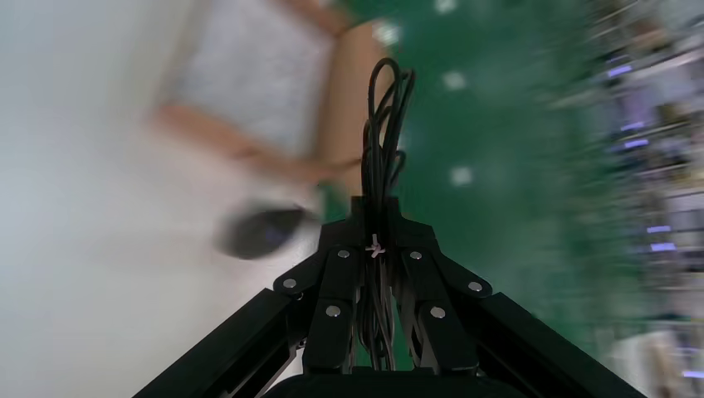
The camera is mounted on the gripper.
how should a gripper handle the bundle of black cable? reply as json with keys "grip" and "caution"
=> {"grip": "pinch the bundle firmly around the tied middle", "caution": "move slowly so the loose loops don't snag on anything"}
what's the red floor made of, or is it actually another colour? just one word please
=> green
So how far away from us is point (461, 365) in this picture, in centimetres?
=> 7.4 centimetres.
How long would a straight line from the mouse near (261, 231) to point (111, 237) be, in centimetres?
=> 13.7 centimetres.
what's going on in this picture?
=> a black gripper is holding a tied bundle of dark cable, with a blurry white surface, an open cardboard box and a green floor behind it.
